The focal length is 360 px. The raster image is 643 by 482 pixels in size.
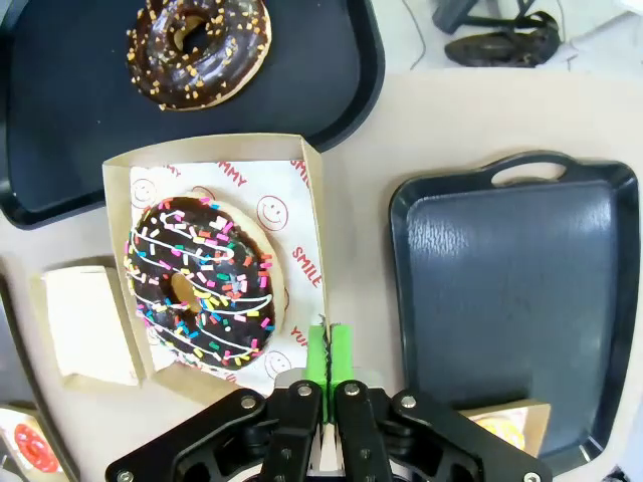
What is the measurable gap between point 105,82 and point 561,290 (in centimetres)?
52.7

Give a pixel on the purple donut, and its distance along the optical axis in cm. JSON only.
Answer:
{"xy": [199, 278], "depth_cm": 16.4}

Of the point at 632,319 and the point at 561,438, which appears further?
the point at 561,438

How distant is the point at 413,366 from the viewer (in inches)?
13.28

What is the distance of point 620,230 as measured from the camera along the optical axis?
308 millimetres

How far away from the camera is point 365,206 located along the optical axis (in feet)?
1.064

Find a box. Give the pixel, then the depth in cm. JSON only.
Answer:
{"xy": [202, 151], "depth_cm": 16.7}

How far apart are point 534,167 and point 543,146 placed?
3.0cm

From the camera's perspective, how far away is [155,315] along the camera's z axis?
17.8cm

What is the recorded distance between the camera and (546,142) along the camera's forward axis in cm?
30.6

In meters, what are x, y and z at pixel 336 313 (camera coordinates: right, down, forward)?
(0.012, 0.061, 0.342)

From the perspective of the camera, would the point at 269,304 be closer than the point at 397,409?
No

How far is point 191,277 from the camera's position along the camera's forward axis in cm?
16.5

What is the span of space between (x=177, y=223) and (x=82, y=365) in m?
0.343

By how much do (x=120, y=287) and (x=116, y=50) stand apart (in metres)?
0.256

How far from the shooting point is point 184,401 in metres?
0.368

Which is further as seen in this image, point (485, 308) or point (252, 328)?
point (485, 308)

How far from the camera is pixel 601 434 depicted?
34.1 centimetres

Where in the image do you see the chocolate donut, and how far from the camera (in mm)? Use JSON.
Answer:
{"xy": [198, 45], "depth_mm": 287}

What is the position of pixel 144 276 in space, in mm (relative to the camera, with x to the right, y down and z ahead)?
(-92, 14, 173)
